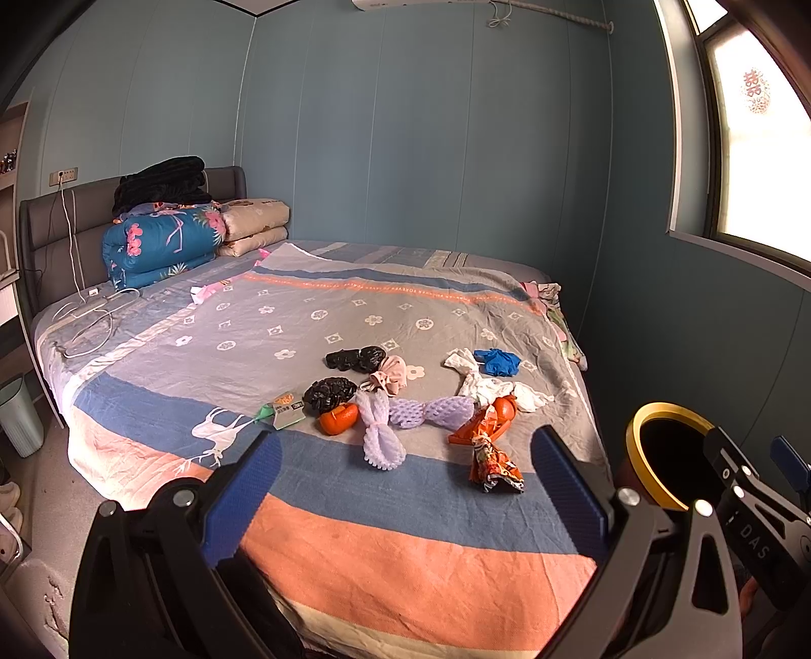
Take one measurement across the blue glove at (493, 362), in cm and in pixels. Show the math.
Actual size ~ 9.3 cm
Edge pixels: (477, 362), (520, 362)
Size in pixels = 520 - 477 = 43 px
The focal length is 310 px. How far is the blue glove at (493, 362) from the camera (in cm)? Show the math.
Depth = focal length * actual size / size in pixels = 310 * 9.3 / 43 = 67.0 cm
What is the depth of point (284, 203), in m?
2.06
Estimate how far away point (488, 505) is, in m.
0.34
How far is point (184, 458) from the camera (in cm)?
33.8
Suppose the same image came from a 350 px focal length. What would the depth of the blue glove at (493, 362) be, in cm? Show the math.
Depth = focal length * actual size / size in pixels = 350 * 9.3 / 43 = 75.7 cm
